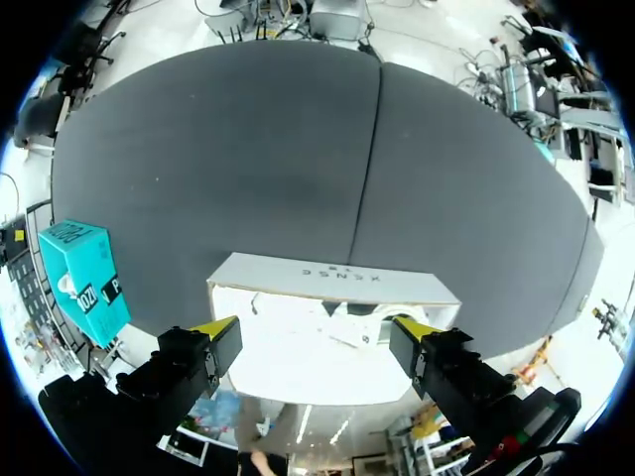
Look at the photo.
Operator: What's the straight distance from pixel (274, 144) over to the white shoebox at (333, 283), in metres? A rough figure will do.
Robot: 0.22 m
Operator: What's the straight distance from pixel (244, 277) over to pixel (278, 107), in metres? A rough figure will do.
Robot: 0.26 m
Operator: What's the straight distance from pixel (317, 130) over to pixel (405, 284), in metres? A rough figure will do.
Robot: 0.28 m
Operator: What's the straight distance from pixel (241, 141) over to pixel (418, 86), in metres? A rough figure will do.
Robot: 0.31 m
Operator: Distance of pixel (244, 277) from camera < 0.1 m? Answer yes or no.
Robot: no
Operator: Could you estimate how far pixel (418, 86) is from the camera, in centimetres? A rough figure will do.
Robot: 25 cm
